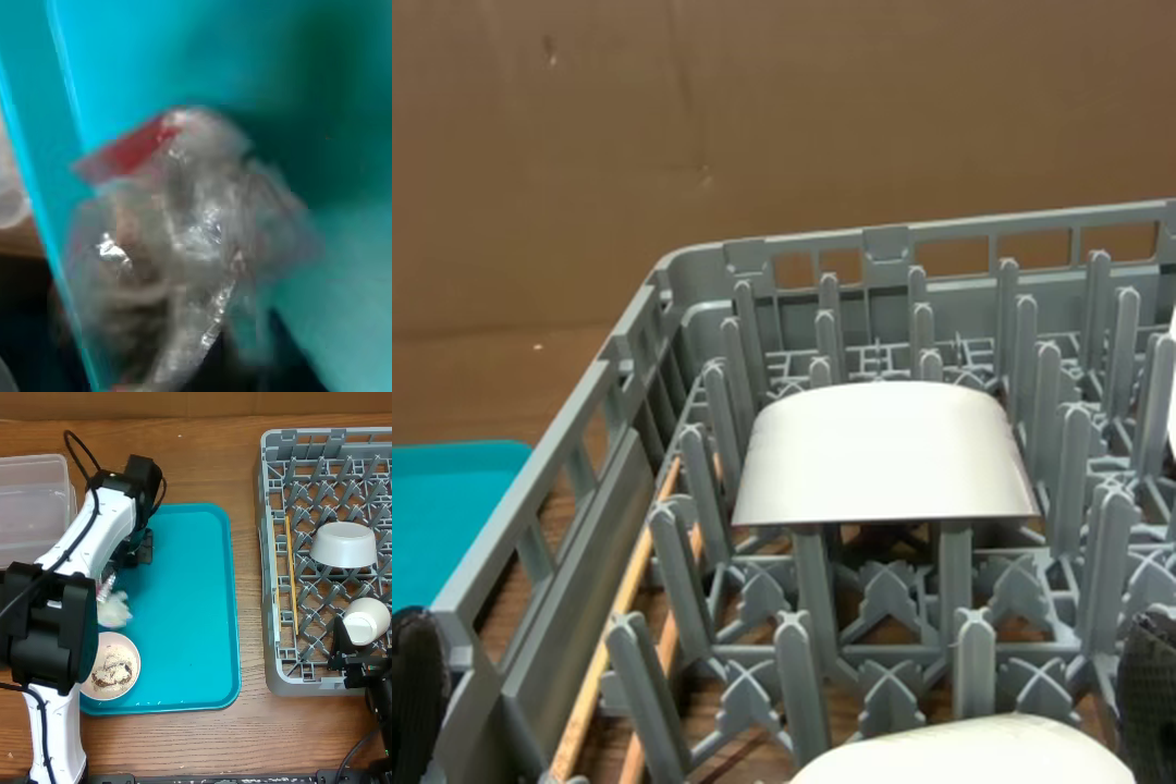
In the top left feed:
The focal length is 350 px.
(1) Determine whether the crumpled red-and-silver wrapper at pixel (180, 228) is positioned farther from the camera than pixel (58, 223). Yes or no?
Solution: no
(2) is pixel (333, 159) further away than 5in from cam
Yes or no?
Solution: no
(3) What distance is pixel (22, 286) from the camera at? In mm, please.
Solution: 159mm
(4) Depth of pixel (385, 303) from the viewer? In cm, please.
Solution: 10.8cm
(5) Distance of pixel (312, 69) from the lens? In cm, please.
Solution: 9.1cm
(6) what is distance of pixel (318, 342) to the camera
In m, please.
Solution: 0.125m
